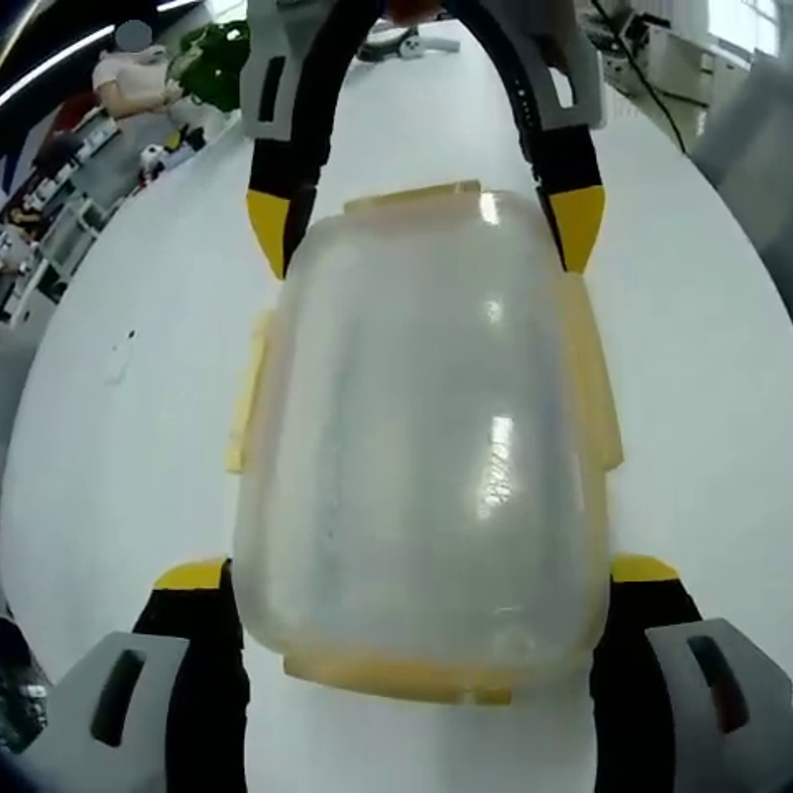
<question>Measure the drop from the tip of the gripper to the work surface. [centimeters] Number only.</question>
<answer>3.1</answer>
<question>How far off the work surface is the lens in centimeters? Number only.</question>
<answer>16.1</answer>
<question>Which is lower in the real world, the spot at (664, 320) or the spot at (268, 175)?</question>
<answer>spot at (664, 320)</answer>
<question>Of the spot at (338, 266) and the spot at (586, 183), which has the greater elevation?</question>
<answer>spot at (586, 183)</answer>
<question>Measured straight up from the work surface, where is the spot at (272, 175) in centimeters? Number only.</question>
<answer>10.9</answer>
